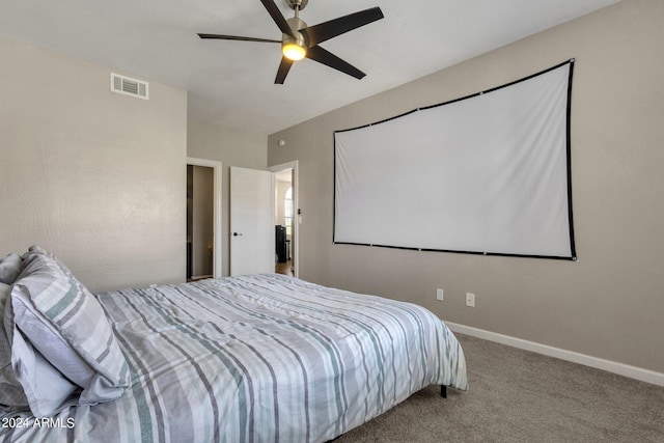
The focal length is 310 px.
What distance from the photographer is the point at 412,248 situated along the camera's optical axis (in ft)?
11.0

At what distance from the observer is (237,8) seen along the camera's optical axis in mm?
2264

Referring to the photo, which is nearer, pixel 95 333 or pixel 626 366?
pixel 95 333

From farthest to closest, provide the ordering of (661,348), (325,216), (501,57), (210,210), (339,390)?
(210,210), (325,216), (501,57), (661,348), (339,390)

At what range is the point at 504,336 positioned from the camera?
2.72 meters

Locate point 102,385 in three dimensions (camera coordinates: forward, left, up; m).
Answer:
(0.91, 0.67, -0.48)

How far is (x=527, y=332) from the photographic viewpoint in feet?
8.55

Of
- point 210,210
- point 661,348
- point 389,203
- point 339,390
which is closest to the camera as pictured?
point 339,390

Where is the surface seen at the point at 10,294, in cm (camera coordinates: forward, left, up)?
(84, 87, -20)

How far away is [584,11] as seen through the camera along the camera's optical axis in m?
2.31

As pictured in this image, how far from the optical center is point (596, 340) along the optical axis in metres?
2.29

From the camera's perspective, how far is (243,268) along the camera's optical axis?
16.3 ft

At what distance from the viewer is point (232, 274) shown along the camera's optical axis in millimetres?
4887

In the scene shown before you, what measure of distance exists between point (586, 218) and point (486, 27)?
167 cm

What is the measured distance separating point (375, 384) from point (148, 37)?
313cm

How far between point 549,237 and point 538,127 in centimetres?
89

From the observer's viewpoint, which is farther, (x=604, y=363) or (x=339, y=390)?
(x=604, y=363)

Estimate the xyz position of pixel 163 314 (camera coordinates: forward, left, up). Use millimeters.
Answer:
(1707, 922, -511)

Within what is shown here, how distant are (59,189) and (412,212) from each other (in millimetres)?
3426

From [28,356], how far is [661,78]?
348 centimetres

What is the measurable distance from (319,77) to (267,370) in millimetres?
3024

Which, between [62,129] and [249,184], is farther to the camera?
[249,184]

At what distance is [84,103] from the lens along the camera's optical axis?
119 inches
